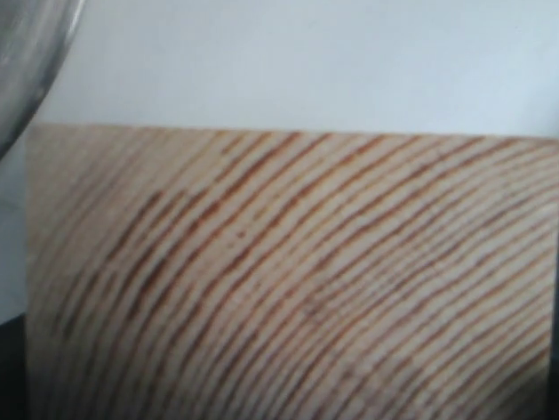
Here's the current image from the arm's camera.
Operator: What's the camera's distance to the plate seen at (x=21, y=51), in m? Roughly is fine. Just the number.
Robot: 0.13
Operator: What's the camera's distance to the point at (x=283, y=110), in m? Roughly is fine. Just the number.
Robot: 0.14
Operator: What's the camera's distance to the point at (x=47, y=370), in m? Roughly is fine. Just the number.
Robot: 0.07
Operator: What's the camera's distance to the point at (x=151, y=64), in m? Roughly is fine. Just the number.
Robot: 0.14
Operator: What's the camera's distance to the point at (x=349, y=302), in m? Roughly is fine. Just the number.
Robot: 0.07
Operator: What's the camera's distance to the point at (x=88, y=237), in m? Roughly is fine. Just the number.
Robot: 0.07
